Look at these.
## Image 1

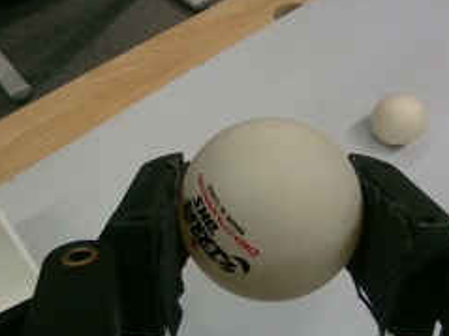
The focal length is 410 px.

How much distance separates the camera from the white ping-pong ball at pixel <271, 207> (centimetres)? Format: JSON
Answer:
{"answer_cm": 8.0}
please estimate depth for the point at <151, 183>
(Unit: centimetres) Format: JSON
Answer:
{"answer_cm": 9.0}
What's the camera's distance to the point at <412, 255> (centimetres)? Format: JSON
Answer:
{"answer_cm": 7.2}
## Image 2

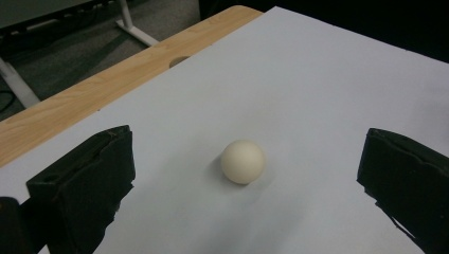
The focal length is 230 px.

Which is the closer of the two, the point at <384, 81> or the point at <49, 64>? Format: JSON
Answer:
{"answer": "point at <384, 81>"}
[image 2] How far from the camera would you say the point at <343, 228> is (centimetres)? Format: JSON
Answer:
{"answer_cm": 19.2}
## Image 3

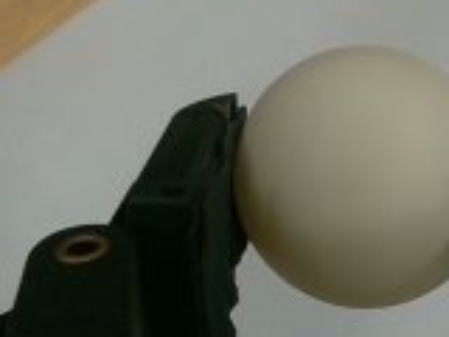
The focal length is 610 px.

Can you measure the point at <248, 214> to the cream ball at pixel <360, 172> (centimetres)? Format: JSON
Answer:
{"answer_cm": 1.9}
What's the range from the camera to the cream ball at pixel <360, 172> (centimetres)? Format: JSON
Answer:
{"answer_cm": 8.1}
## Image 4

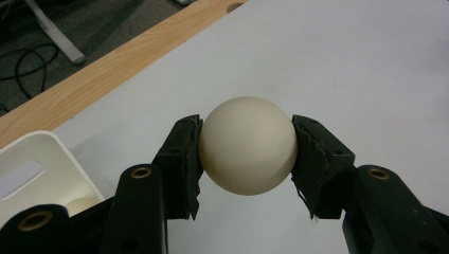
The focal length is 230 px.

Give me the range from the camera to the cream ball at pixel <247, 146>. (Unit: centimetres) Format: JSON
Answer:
{"answer_cm": 8.3}
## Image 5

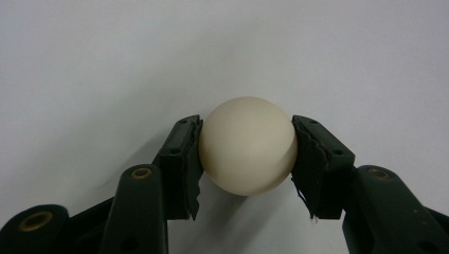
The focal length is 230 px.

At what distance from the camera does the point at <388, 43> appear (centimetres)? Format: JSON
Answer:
{"answer_cm": 15.3}
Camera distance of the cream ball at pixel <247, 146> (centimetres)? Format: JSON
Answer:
{"answer_cm": 6.9}
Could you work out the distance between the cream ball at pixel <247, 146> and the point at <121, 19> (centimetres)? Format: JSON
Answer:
{"answer_cm": 12.6}
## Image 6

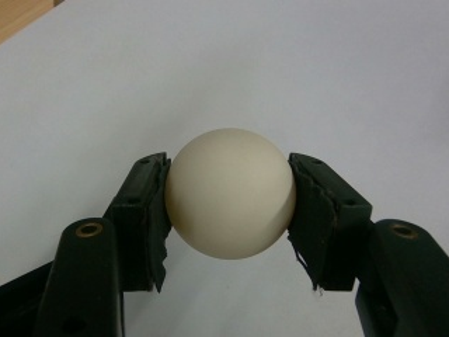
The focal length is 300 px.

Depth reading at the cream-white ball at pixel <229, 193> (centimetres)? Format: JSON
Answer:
{"answer_cm": 6.8}
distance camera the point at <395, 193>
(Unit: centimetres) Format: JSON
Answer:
{"answer_cm": 21.0}
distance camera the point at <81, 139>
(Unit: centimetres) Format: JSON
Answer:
{"answer_cm": 19.3}
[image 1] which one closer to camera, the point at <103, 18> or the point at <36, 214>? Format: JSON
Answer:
{"answer": "point at <36, 214>"}
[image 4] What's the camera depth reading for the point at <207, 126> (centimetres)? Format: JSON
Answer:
{"answer_cm": 9.1}
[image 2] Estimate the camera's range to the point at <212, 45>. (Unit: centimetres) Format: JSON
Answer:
{"answer_cm": 37.2}
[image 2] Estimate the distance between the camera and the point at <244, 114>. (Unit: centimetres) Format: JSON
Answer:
{"answer_cm": 27.4}
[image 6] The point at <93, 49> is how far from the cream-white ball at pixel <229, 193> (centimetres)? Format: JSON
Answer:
{"answer_cm": 20.9}
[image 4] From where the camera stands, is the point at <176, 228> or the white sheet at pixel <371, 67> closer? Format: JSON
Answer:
{"answer": "point at <176, 228>"}
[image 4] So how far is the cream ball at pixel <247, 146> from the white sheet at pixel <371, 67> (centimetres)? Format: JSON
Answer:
{"answer_cm": 34.2}
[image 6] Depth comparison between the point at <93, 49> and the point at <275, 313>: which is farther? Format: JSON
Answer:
{"answer": "point at <93, 49>"}
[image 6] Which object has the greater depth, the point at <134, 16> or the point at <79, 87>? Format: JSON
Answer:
{"answer": "point at <134, 16>"}
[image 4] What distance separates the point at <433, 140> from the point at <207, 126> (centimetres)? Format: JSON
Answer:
{"answer_cm": 32.1}
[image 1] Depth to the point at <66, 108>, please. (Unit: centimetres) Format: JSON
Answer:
{"answer_cm": 39.9}
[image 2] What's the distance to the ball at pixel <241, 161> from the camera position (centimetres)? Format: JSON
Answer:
{"answer_cm": 19.3}
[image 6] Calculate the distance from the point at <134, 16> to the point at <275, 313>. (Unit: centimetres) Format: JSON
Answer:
{"answer_cm": 24.1}
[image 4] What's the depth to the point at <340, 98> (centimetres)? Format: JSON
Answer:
{"answer_cm": 30.8}
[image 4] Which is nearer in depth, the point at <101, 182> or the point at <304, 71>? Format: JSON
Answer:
{"answer": "point at <101, 182>"}
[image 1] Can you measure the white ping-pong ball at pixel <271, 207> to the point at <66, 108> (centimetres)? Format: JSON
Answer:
{"answer_cm": 36.5}
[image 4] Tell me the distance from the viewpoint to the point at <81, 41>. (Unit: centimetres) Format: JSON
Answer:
{"answer_cm": 131.6}
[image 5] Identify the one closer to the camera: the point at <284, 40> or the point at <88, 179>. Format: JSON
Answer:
{"answer": "point at <88, 179>"}
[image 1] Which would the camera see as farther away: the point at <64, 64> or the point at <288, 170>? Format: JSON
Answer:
{"answer": "point at <64, 64>"}
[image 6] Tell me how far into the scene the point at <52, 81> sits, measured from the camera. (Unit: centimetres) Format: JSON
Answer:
{"answer_cm": 20.8}
